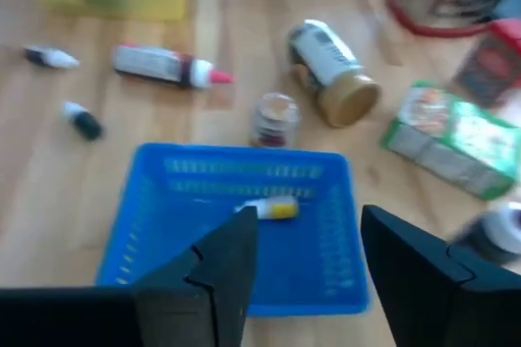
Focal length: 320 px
[request] What is the two-direction offset between the gripper axis and the purple-capped bottle? Use inches. Answer in JSON. Positive means right and down.
[reply] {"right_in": 5, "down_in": 2}
[request] how far are the fingertips from the yellow label? Use inches. Answer in JSON.
[reply] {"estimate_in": 6}
[request] Relative to the hand, does the blue perforated plastic basket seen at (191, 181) fall on the left or right? Answer in JSON.
[reply] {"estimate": "left"}
[request] In gripper-forward terms, how far away is the blue perforated plastic basket from the tips? Use inches. Answer in JSON.
[reply] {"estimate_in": 5}
